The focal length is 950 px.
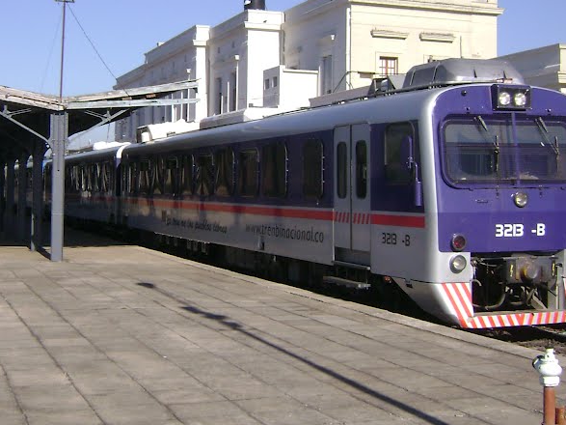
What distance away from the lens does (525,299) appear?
11.8m

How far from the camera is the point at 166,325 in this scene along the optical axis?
10.7m

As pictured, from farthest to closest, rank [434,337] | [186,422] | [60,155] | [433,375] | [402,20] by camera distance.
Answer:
[402,20], [60,155], [434,337], [433,375], [186,422]

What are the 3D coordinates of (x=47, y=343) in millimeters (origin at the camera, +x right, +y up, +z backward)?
(-2329, -1290, -9549)

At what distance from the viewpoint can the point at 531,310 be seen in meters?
11.7

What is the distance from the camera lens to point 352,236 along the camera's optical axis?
13.1 m

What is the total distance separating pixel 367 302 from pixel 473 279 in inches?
121

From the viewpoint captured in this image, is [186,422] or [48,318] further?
[48,318]

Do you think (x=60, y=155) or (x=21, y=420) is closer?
(x=21, y=420)

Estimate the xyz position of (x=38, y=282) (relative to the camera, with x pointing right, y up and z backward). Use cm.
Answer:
(-391, -111, -1535)

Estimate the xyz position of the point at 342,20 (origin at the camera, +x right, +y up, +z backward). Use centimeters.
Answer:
(298, 955, -4716)

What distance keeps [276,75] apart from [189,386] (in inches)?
1654

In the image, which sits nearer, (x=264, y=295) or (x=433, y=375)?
(x=433, y=375)

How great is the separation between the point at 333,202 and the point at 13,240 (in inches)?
608

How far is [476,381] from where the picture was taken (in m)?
7.88

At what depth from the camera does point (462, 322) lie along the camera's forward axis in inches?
440

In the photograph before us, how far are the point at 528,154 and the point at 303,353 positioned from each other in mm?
4313

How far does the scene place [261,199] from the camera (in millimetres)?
16437

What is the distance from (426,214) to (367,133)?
186cm

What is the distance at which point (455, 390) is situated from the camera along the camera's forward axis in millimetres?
7504

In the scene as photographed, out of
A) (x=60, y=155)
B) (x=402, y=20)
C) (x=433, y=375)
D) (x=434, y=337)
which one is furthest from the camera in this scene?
(x=402, y=20)

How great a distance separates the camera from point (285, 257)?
16.1 m

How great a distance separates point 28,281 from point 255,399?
9209 mm
